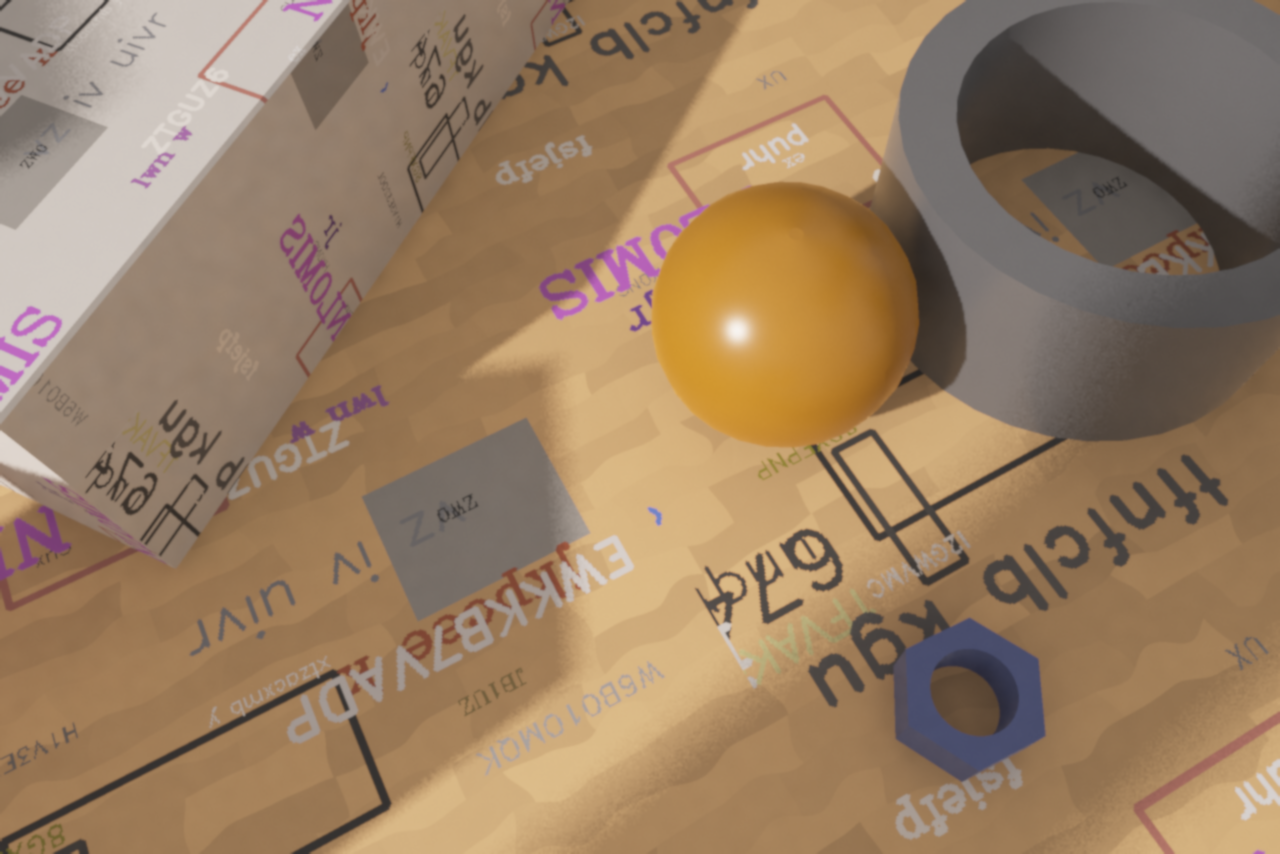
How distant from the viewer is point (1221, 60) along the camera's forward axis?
0.237 metres

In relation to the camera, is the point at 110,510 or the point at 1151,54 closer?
the point at 110,510

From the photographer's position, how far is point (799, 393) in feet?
0.660

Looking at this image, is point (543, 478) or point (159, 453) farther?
point (543, 478)

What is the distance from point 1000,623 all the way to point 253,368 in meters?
0.172

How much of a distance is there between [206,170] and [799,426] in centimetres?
12.3

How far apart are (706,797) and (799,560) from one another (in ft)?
0.177

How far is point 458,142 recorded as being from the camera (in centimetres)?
27.9

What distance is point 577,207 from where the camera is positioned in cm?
27.5

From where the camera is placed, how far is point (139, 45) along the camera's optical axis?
20.9 centimetres

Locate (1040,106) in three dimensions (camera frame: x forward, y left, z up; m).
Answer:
(0.265, -0.102, 0.082)

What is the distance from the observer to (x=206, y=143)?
19.6cm

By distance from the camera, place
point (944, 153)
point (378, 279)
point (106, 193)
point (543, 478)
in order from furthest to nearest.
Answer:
point (378, 279) > point (543, 478) > point (944, 153) > point (106, 193)

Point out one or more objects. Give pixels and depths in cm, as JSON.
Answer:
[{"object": "nut", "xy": [1004, 680], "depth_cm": 20.6}, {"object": "ball", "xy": [785, 314], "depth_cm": 19.6}]

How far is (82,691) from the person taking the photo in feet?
0.721

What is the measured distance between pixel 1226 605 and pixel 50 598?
0.255 m

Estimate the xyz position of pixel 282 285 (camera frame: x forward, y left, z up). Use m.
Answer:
(0.229, 0.079, 0.031)

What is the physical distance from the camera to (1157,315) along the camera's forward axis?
198 mm
